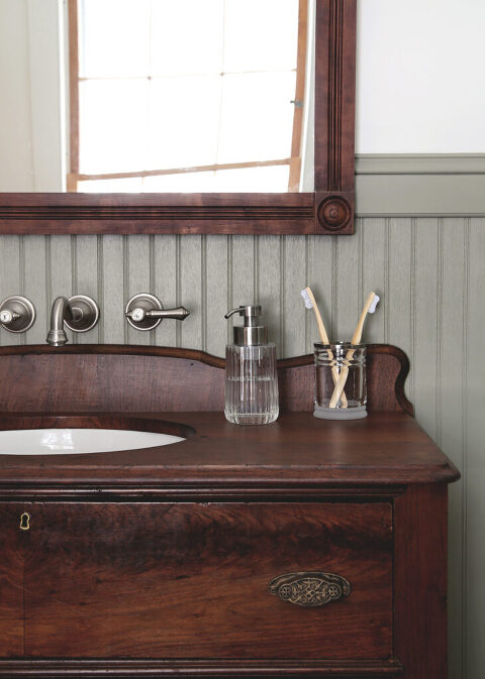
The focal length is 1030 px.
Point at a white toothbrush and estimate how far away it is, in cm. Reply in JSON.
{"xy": [321, 332], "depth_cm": 153.6}
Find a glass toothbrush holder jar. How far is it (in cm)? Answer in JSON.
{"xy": [340, 381], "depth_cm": 149.7}
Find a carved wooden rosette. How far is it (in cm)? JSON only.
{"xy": [334, 213], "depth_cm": 157.9}
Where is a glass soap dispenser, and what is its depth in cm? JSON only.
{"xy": [251, 372], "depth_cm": 147.1}
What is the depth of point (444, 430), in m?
1.610
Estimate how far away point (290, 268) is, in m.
1.605
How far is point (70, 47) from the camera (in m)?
1.576
